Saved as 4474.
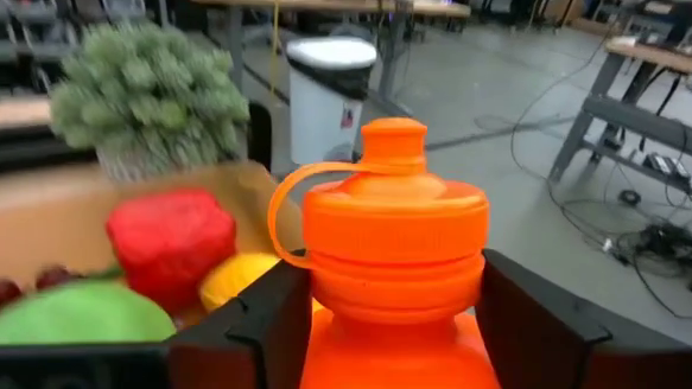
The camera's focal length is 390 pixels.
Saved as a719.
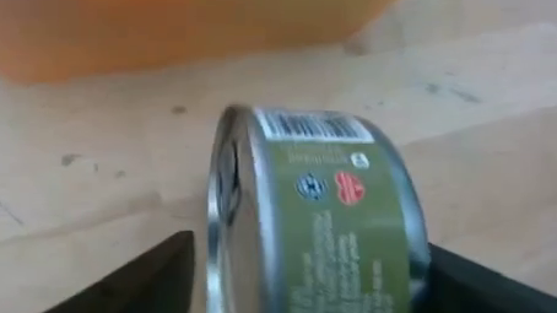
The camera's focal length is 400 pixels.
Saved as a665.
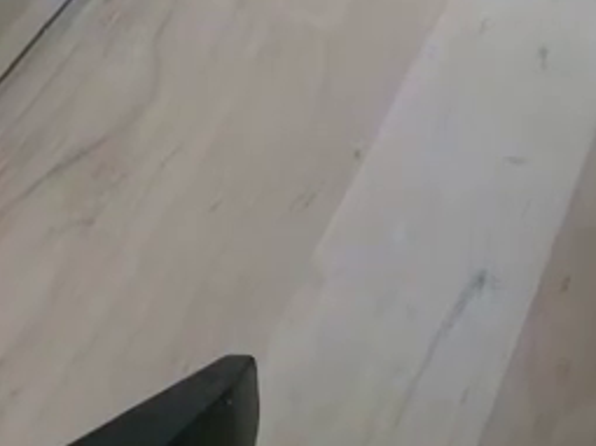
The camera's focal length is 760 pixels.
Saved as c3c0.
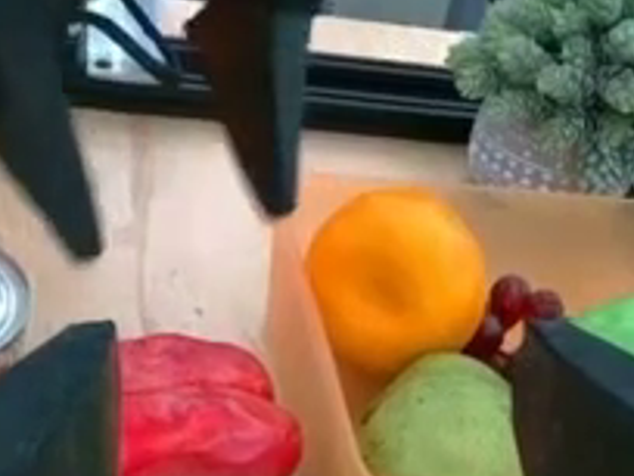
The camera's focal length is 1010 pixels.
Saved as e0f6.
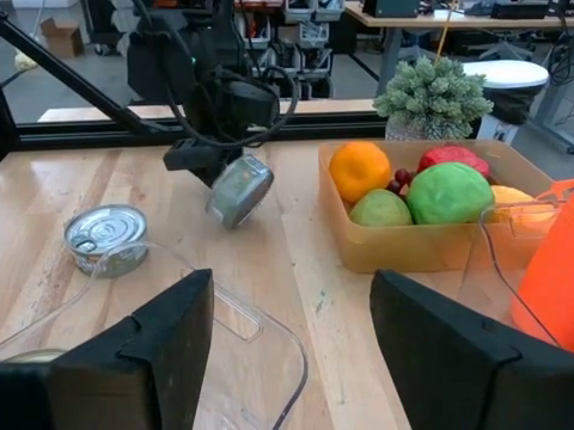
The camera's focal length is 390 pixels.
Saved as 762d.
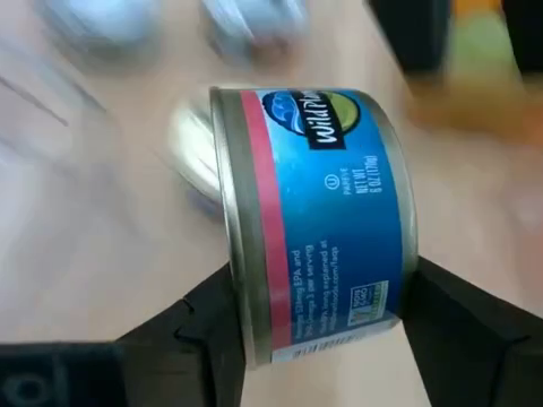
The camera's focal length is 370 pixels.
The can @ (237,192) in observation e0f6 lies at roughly 41.4cm from the camera.
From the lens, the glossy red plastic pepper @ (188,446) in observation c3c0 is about 31.1cm away.
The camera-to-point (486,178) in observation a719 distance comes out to 19.6cm.
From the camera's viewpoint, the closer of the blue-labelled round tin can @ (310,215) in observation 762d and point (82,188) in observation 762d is the blue-labelled round tin can @ (310,215) in observation 762d.
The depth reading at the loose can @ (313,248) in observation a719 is 7.4cm.
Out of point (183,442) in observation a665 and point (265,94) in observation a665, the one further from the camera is point (265,94) in observation a665.
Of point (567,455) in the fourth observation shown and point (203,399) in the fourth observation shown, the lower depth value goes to point (567,455) in the fourth observation shown.
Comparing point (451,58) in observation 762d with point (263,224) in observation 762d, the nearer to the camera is point (263,224) in observation 762d.
